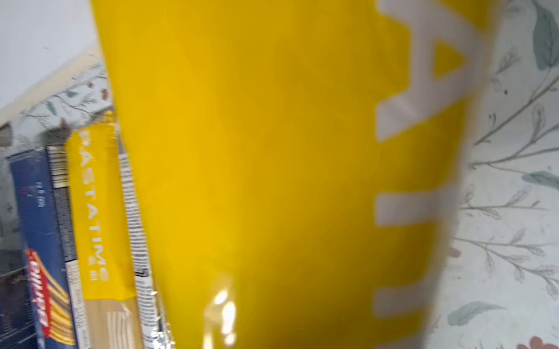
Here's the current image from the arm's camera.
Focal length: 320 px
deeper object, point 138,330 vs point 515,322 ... point 138,330
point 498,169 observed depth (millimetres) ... 172
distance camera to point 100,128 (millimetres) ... 301
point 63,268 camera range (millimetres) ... 339
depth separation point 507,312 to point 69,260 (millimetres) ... 163
